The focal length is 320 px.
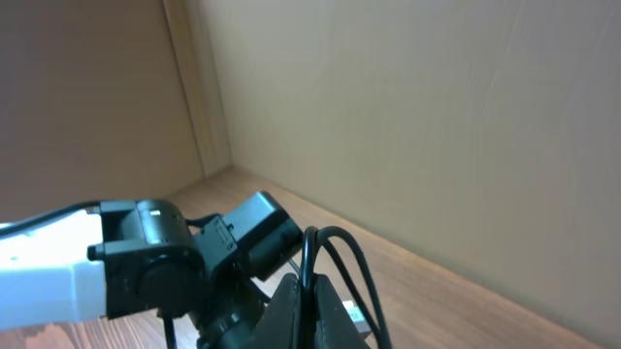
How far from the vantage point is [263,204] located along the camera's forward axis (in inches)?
11.18

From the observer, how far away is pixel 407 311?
59.5cm

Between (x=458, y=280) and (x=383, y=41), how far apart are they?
0.50 meters

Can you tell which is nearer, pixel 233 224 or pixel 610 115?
pixel 233 224

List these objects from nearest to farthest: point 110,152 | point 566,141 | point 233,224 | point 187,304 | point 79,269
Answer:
point 79,269 → point 187,304 → point 233,224 → point 566,141 → point 110,152

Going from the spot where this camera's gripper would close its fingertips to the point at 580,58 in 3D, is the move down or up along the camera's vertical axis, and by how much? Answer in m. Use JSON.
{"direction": "up", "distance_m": 0.181}

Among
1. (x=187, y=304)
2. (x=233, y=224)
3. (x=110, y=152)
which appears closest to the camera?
(x=187, y=304)

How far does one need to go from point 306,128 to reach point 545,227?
1.714ft

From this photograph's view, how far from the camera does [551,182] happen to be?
1.577ft

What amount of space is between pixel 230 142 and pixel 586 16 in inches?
35.71

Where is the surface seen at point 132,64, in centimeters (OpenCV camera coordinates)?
(-44.4, -27.6, 79.2)

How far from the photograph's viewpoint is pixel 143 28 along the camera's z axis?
785 millimetres

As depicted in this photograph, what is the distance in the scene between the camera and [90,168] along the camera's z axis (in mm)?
790

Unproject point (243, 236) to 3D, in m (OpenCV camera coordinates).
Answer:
(-0.054, 0.053, 0.264)

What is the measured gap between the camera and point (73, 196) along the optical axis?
779 millimetres

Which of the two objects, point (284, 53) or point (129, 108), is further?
point (129, 108)

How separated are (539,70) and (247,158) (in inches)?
31.21

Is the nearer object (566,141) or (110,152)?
(566,141)

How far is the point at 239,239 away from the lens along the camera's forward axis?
0.26 meters

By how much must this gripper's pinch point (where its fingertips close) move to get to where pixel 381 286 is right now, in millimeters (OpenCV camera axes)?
(153, 198, 551)

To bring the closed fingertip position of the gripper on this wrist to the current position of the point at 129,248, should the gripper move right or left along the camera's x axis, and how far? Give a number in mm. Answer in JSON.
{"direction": "left", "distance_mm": 113}

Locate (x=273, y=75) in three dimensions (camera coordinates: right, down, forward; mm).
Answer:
(-85, -243, 779)

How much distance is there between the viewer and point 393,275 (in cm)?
66.6

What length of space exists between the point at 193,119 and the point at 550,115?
2.841ft

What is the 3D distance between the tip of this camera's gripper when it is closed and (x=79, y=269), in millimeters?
167

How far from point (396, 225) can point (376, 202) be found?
70 mm

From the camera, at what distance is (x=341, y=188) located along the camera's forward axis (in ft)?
2.63
